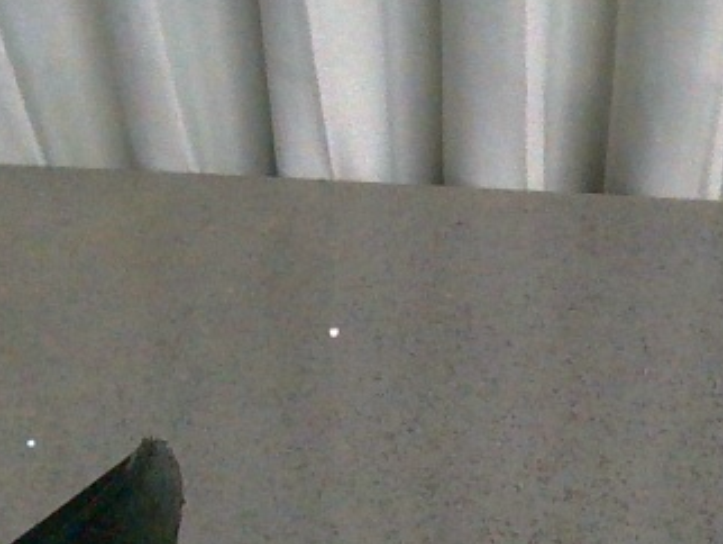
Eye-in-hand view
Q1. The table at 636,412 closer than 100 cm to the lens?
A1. yep

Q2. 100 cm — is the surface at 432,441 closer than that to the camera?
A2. yep

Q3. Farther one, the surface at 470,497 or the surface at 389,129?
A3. the surface at 389,129

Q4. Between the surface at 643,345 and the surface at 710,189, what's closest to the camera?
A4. the surface at 643,345

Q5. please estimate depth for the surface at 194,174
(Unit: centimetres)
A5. 75.6 cm

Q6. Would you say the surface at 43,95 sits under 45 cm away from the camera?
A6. nope

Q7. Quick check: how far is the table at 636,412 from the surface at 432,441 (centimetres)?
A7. 11.1 cm

